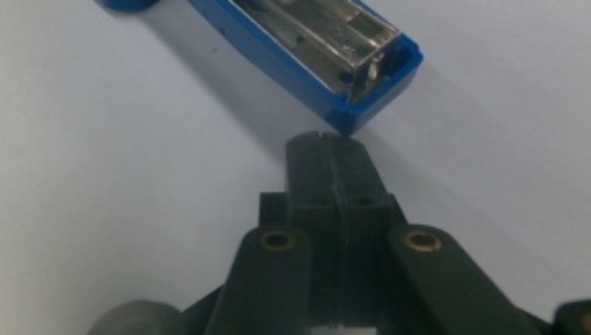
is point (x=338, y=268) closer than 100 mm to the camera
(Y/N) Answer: Y
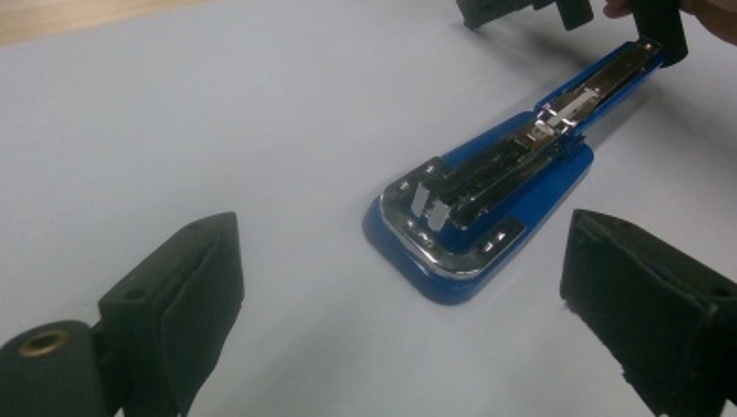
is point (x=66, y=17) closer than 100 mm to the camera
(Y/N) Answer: N
